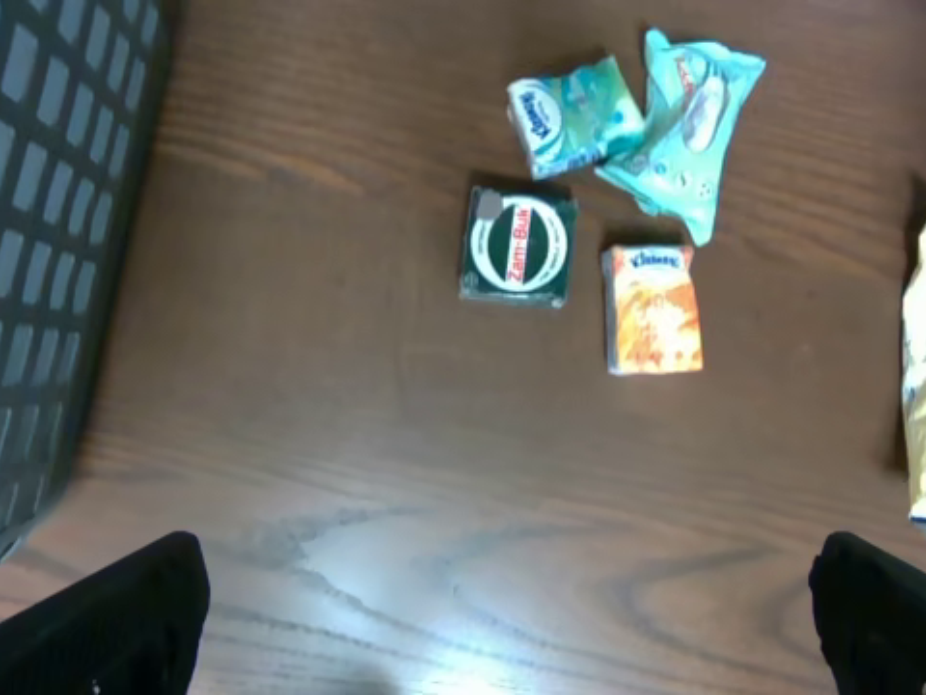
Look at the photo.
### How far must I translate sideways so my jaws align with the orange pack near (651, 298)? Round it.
8 centimeters right

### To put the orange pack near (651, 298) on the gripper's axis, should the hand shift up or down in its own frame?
down

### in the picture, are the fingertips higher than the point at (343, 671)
yes

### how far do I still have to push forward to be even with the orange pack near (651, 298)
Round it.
26 centimeters

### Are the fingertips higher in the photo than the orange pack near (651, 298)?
no

